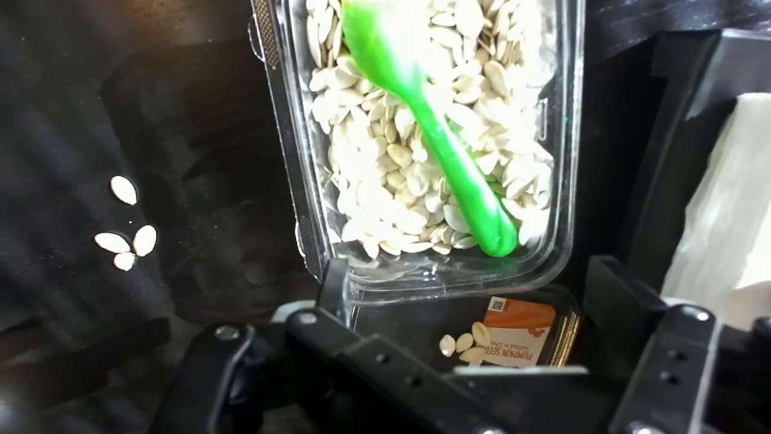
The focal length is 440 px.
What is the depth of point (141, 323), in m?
0.32
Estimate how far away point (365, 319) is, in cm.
32.0
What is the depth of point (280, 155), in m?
0.28
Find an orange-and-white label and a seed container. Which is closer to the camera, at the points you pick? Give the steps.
Orange-and-white label: at (518, 321), depth ≈ 32.5 cm
Seed container: at (426, 275), depth ≈ 27.0 cm
Compare the depths: 27.0 < 32.5
Closer to the camera: seed container
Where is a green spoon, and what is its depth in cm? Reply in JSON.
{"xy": [383, 26], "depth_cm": 19.9}
